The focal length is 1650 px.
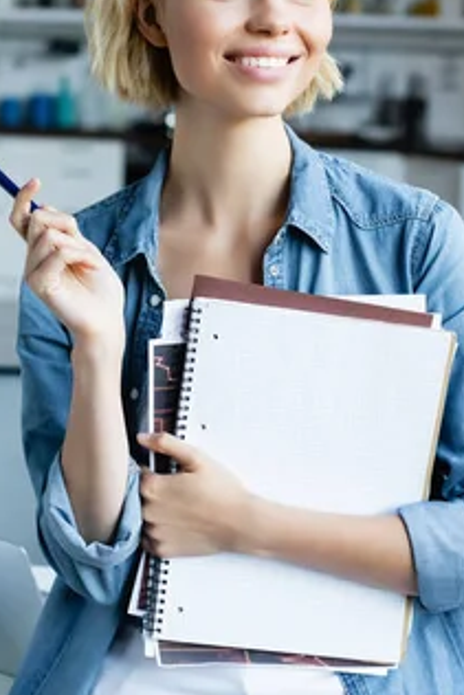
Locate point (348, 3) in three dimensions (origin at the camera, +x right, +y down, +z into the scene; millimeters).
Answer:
(616, -1818, 8740)

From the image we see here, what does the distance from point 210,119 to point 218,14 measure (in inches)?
3.9

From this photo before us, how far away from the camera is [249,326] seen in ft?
4.11

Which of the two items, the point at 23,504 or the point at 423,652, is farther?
the point at 23,504

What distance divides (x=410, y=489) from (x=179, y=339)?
0.70 feet

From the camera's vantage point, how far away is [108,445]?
1249 millimetres

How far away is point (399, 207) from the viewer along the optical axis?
4.45 ft

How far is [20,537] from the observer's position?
2266mm

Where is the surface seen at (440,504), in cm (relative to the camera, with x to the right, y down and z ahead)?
(16, 12, 128)

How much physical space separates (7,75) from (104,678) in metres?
8.11

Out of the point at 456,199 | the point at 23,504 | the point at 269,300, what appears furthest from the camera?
the point at 456,199

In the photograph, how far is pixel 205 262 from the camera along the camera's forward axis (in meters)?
1.38

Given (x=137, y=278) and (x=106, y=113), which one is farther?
(x=106, y=113)

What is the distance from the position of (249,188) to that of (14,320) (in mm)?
6388

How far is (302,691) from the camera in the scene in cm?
126

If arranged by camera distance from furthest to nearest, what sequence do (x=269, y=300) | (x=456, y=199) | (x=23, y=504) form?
1. (x=456, y=199)
2. (x=23, y=504)
3. (x=269, y=300)

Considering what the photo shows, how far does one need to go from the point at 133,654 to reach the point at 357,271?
357 millimetres

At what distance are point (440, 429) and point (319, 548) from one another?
16cm

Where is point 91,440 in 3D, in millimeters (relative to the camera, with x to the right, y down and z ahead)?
(-106, 71, 1249)

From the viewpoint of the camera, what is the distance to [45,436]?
4.41 feet

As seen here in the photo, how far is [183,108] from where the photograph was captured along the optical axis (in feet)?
4.61

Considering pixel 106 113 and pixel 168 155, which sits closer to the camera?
pixel 168 155

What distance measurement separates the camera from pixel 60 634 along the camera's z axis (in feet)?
4.28
